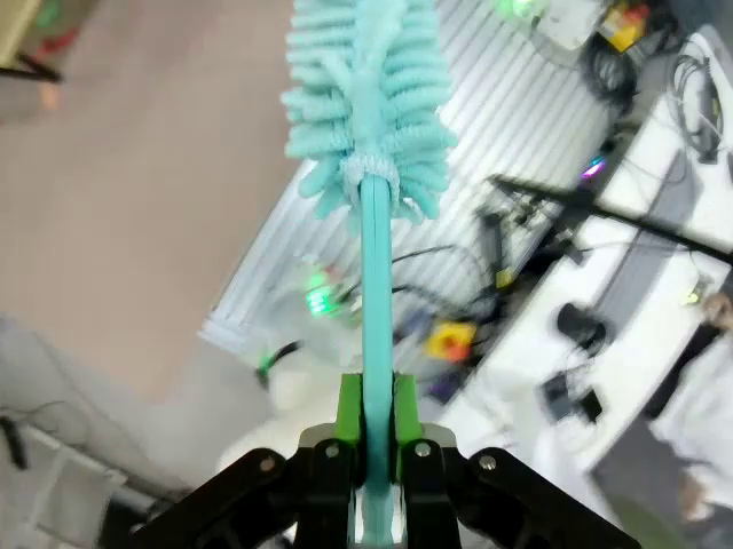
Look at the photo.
Looking at this photo, what's the depth of pixel [568, 169]? Reply in plain English.

The camera sees pixel [568, 169] at a depth of 0.799 metres.

in the picture how much farther away pixel [123, 514] is than pixel [497, 98]
Reply in plain English.

The camera's distance to pixel [123, 514] is greater than its distance to pixel [497, 98] by 0.746 metres.

What depth does the camera see pixel [465, 199] at? Reply in plain English.

The distance from the camera to pixel [465, 199] is 0.778 metres.

How far does pixel [441, 325] lie from the point of view of this shot? Reply in plain English.

Pixel [441, 325] lies at roughly 0.811 metres from the camera.

Quick sanity check: pixel [312, 445] more than 0.06 metres out from the camera?

yes

0.2 metres — is pixel [69, 159] closer than that to the camera?

no

What distance separates pixel [497, 98] from pixel [441, 325]? Reply in plain English.

distance from pixel [497, 98] to pixel [441, 325] is roughly 0.457 metres

